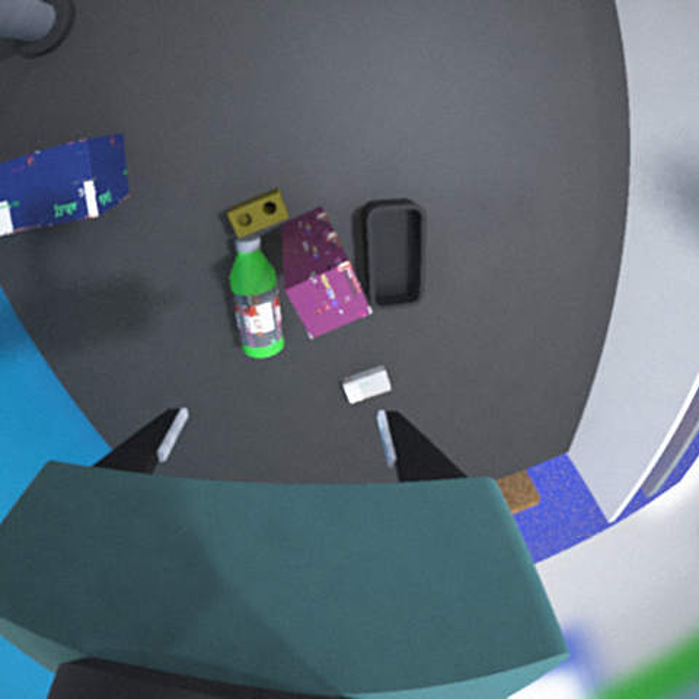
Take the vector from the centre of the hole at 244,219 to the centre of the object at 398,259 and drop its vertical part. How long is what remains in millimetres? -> 196 millimeters.
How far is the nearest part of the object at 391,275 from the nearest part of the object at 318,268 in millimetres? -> 34 millimeters.
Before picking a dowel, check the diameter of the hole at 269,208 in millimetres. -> 17 millimeters.
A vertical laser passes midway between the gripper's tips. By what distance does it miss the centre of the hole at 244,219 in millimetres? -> 38 millimeters.
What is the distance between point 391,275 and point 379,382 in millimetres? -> 181 millimeters.
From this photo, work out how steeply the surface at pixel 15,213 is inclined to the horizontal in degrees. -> 0 deg.
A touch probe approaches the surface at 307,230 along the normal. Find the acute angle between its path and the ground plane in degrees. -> 0 deg.
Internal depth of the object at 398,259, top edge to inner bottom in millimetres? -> 29 millimeters.
